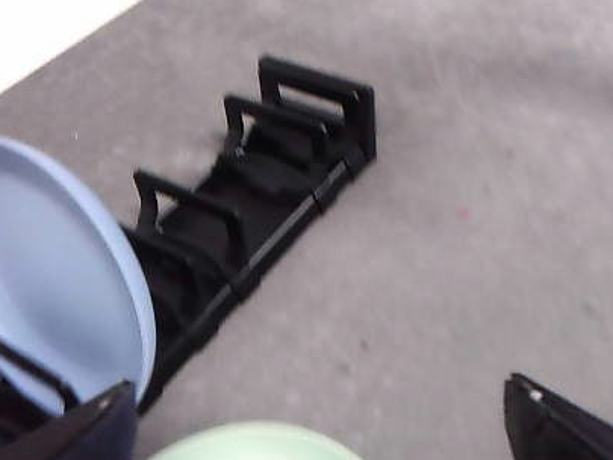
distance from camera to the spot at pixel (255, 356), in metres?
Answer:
Approx. 0.500 m.
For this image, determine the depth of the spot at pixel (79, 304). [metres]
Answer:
Approx. 0.453 m.
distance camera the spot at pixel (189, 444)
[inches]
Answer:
Approx. 16.9 in.
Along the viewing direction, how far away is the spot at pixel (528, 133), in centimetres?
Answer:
Approx. 63.6 cm.
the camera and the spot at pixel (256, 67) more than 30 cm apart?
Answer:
Yes.
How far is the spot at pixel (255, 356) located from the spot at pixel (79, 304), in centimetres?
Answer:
Approx. 12.8 cm.
